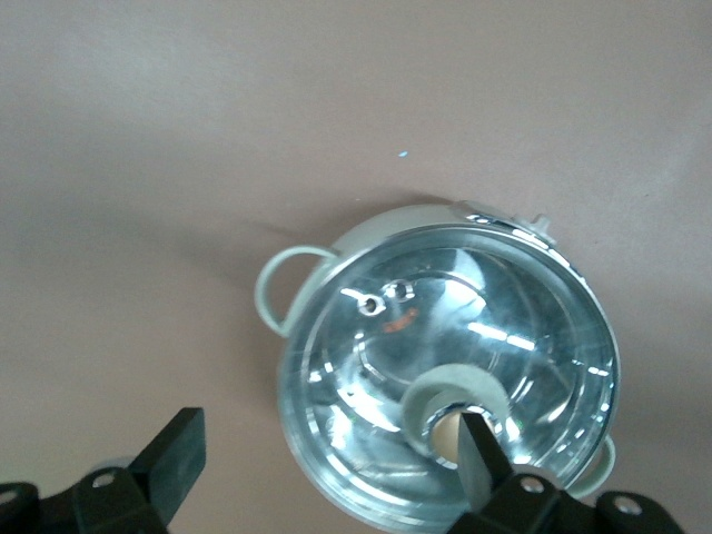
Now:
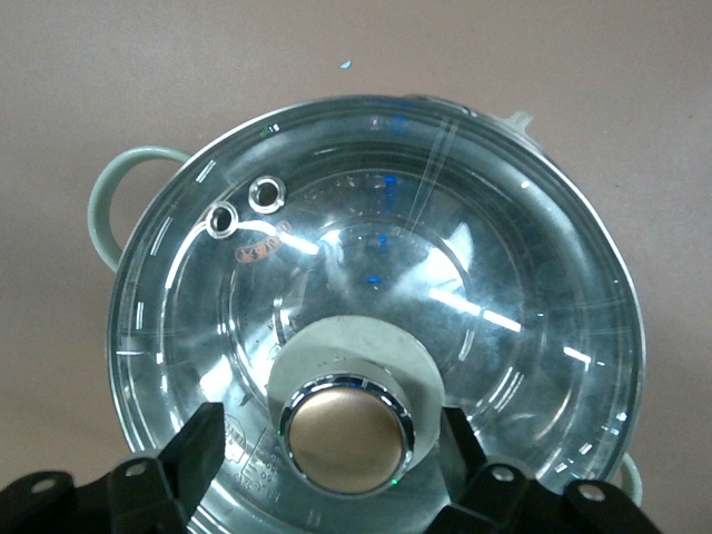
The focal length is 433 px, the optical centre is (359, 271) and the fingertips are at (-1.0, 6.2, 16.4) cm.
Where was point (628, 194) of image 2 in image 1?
[604, 247]
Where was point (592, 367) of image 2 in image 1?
[584, 374]
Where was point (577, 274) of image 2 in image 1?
[572, 314]
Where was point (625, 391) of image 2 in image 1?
[607, 389]
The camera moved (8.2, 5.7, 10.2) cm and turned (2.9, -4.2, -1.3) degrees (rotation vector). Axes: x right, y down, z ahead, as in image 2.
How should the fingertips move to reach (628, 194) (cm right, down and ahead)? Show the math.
Match in image 1: (604, 247)
Lens distortion: small
Without the rotation = (604, 247) rotated by (-2.9, 4.2, 1.3) degrees = (648, 275)
Shift in y = 275 − 194 = 81 px
Pixels from centre = 275 − 271 = 4 px
Depth = (focal length × move down − pixels from centre × move ahead) / shift = (433 × 5.7 − 4 × 10.2) / 81 = (2468.1 − 40.8) / 81 = 2427.3 / 81 = 30.0 cm
Right of the camera ≈ 18.8 cm
Down from the camera ≈ -5.5 cm
Offset = (right, down, depth) − fingertips = (18.8, -5.5, 30.0) − (-1.0, 6.2, 16.4) = (19.8, -11.7, 13.6) cm
Is that point where the fingertips would close? no
